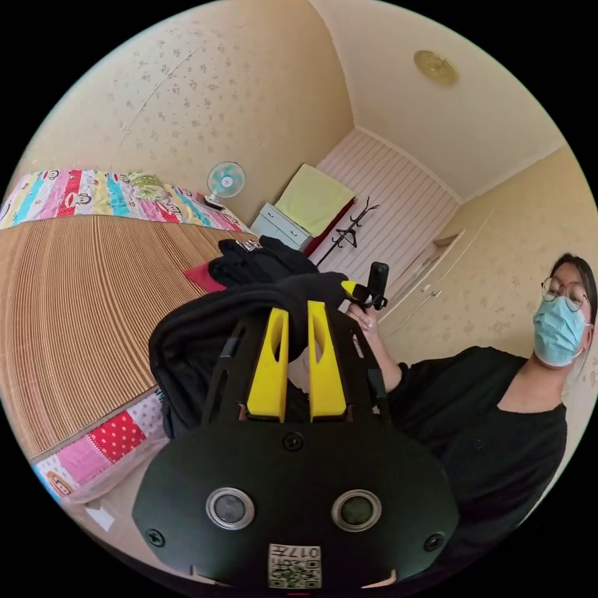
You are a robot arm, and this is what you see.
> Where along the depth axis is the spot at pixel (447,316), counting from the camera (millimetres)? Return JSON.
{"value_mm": 1045}
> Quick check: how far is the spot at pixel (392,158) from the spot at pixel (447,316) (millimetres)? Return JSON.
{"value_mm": 3167}
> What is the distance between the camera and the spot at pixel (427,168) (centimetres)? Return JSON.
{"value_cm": 218.2}
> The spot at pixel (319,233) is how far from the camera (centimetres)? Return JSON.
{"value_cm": 270.3}
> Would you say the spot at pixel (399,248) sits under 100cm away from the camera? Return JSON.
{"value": false}
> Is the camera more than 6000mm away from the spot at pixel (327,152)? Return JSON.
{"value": false}
